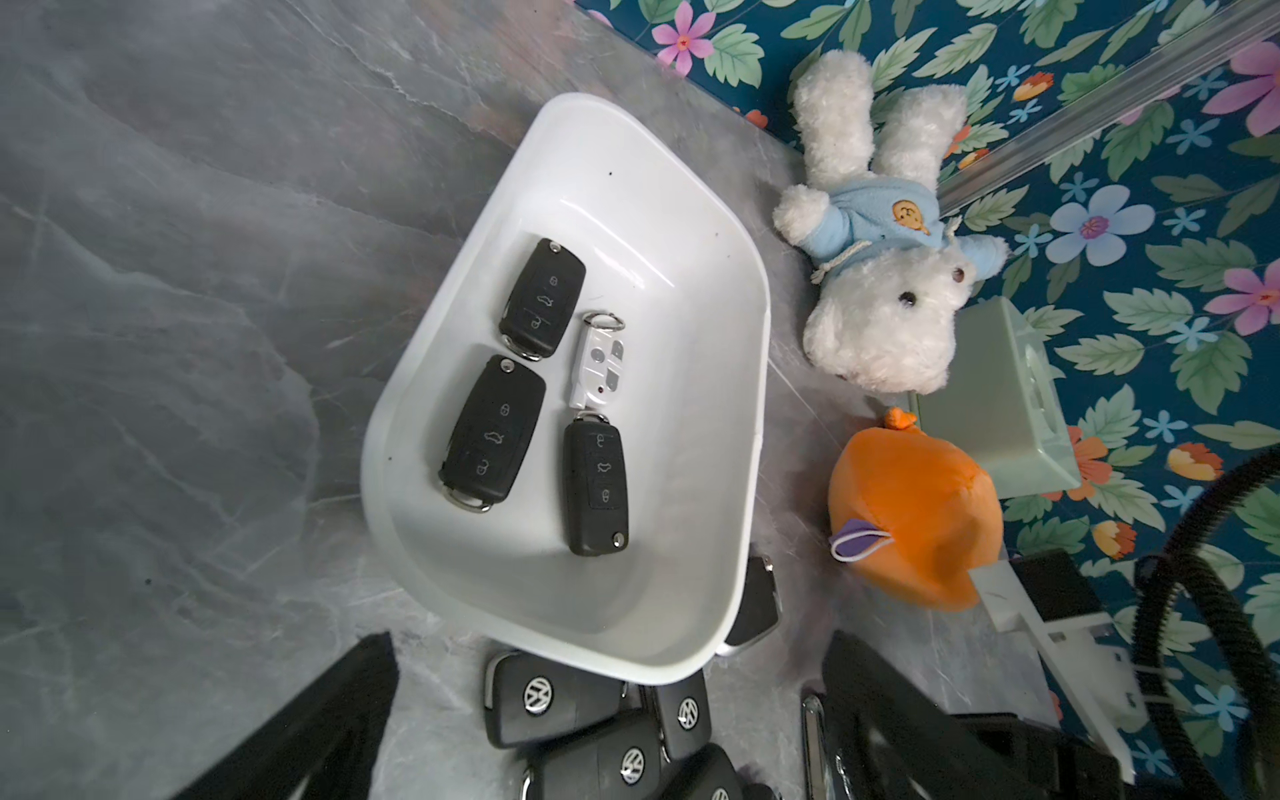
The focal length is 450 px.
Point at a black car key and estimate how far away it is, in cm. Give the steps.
Location: (540, 304)
Edge pixels: (513, 288), (572, 315)
Size in the image = √((572 − 513)² + (315 − 288)²) = 65 px
Actual size ≈ 3.4 cm
Distance = focal length × actual size ÷ size in the image = 450 × 3.4 ÷ 65 = 23.5 cm
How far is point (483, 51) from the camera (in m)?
0.288
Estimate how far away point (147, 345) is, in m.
0.159
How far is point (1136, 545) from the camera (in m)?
0.519
